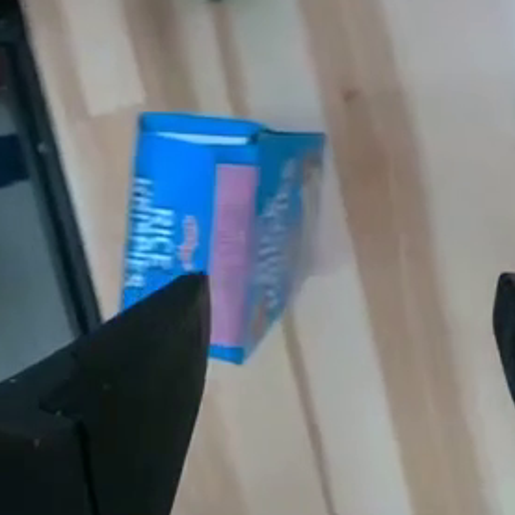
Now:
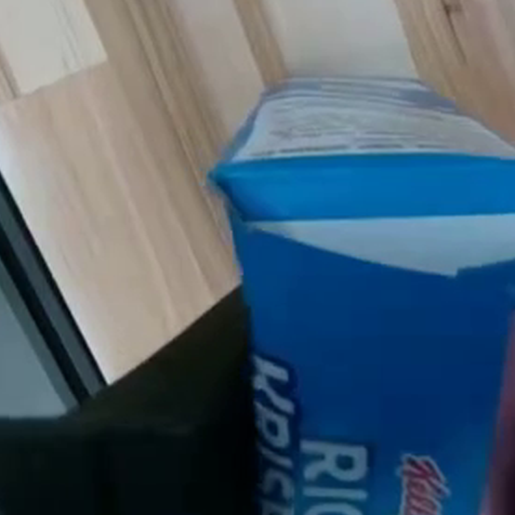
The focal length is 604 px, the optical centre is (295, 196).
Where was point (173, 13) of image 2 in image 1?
[188, 80]
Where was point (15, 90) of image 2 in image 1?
[85, 113]
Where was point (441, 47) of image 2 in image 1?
[342, 119]
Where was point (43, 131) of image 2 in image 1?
[96, 142]
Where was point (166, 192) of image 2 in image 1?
hidden
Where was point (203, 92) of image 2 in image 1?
hidden
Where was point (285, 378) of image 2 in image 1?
moved
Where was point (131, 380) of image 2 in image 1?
on the gripper
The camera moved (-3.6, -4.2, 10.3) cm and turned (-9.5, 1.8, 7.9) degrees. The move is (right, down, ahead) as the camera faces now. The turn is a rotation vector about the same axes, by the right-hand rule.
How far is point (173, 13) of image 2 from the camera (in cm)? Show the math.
Match in image 1: (188, 80)
Lens distortion: small
Corrected for the turn = (188, 80) rotated by (9.5, -1.8, -7.9) degrees = (140, -11)
Disparity in x = 140 - 173 = -33 px
Pixels from centre = 140 - 295 = -155 px
Depth = (focal length × move right - pixels from centre × move ahead) / disparity = (604 × (-3.6) - (-155) × 10.3) / (-33) = (-2174.4 - (-1596.5)) / (-33) = -577.9 / (-33) = 17.5 cm
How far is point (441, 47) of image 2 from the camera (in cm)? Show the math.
Match in image 1: (342, 119)
Lens distortion: small
Corrected for the turn = (342, 119) rotated by (9.5, -1.8, -7.9) degrees = (306, 10)
Disparity in x = 306 - 441 = -135 px
Pixels from centre = 306 - 295 = 11 px
Depth = (focal length × move right - pixels from centre × move ahead) / disparity = (604 × (-3.6) - 11 × 10.3) / (-135) = (-2174.4 - 113.3) / (-135) = -2287.7 / (-135) = 16.9 cm
